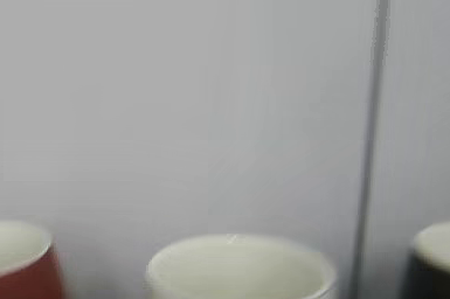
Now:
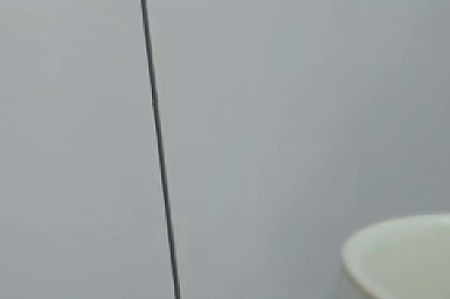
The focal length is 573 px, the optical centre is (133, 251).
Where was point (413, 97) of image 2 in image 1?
out of view
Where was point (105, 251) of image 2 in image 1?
out of view
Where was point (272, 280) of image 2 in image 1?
out of view
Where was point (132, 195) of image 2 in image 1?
out of view
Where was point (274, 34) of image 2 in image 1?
out of view
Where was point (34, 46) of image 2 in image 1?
out of view
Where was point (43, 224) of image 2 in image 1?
out of view
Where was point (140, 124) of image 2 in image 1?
out of view
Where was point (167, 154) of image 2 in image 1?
out of view
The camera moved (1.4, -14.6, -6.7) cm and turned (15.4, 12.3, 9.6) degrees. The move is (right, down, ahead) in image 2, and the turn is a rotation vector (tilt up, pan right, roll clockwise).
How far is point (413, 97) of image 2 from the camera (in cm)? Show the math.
Same point in image 1: out of view, so can't triangulate
Depth ≈ 45.8 cm
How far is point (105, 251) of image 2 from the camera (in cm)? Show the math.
Same point in image 1: out of view, so can't triangulate
Depth ≈ 42.1 cm
